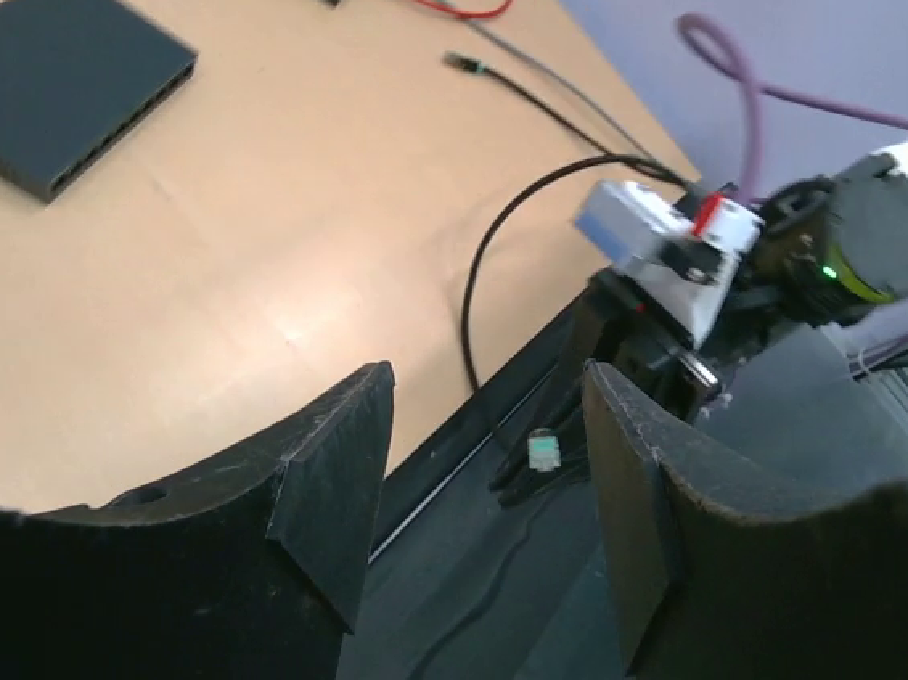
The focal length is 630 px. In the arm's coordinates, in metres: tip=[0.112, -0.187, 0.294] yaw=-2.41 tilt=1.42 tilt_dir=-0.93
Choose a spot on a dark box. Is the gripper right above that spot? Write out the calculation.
Dark box: pixel (84, 68)
Where the gripper would land: (247, 540)
Error right in the image ≈ -0.162 m
Error up in the image ≈ 0.273 m
Image right, in the arm's axes = (cos(yaw), sin(yaw)) = (cos(-2.41), sin(-2.41)) = (-0.744, -0.668)
Image up, in the arm's axes = (-sin(yaw), cos(yaw)) = (0.668, -0.744)
Move = error right × image right + error up × image up = -0.162 × (-0.744, -0.668) + 0.273 × (0.668, -0.744) = (0.303, -0.095) m
Target = tip + move = (0.112, -0.187) + (0.303, -0.095) = (0.415, -0.282) m
Distance to move = √(0.303² + (-0.095)²) = 0.318 m
Lined up (within 0.02 m)? 0.318 ≥ 0.02, so no
